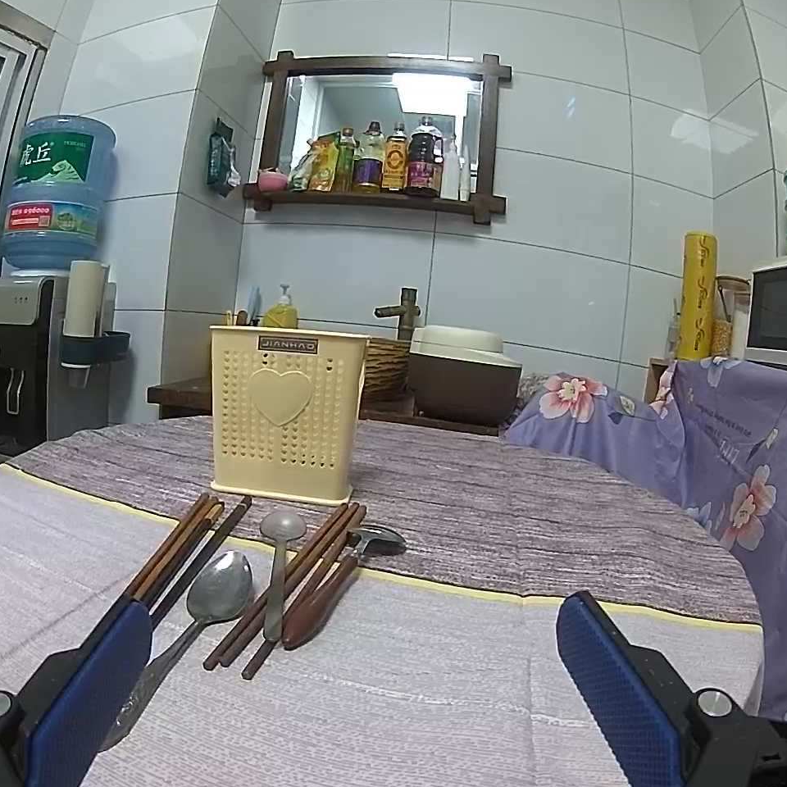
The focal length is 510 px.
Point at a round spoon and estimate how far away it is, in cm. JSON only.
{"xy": [281, 525], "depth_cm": 37.5}
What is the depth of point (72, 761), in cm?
6.3
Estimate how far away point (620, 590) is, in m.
0.32
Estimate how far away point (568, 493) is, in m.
0.55
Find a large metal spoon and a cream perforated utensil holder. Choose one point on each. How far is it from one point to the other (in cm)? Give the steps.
Large metal spoon: pixel (222, 589), depth ≈ 26.9 cm
Cream perforated utensil holder: pixel (286, 388), depth ≈ 43.3 cm
Difference in the image plane ≈ 13.3 cm
Depth difference = 43.3 − 26.9 = 16.4 cm
Straight-line distance = √(difference in the image plane² + depth difference²) = √(13.3² + 16.4²) = 21.1 cm
